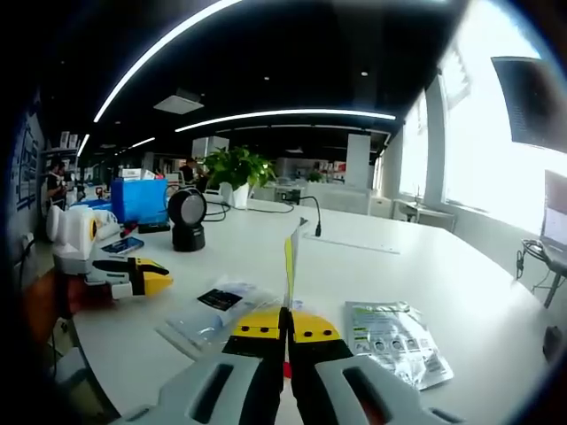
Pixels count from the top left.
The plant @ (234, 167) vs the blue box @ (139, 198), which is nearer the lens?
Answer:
blue box
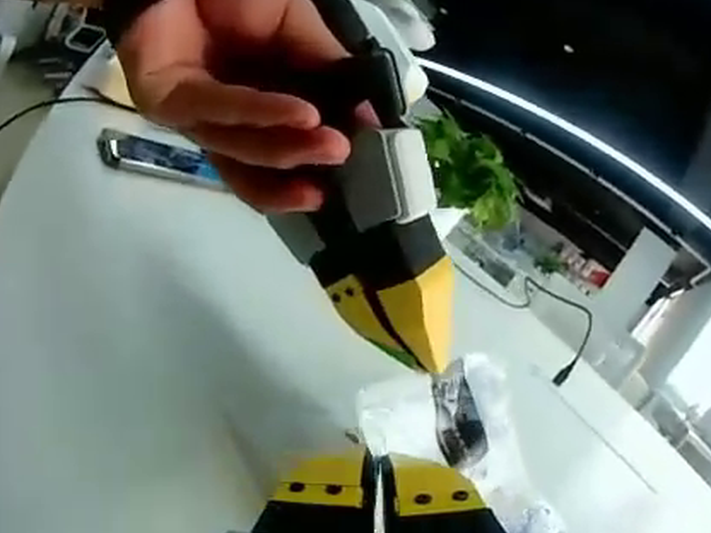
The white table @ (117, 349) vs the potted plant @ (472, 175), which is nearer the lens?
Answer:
white table
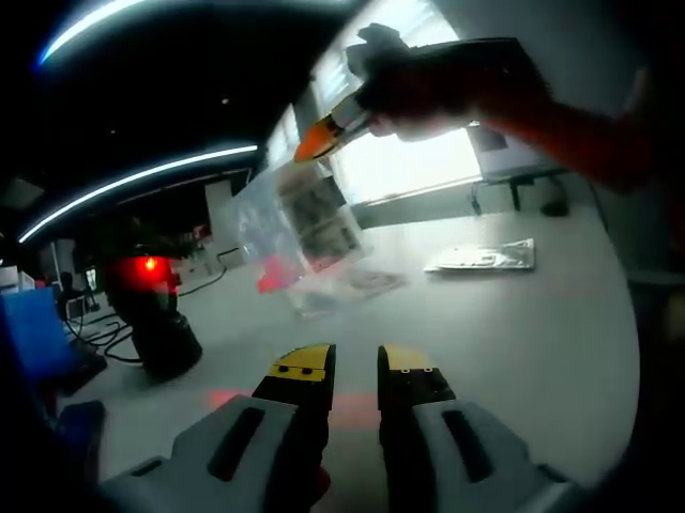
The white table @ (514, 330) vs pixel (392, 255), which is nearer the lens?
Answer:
white table @ (514, 330)
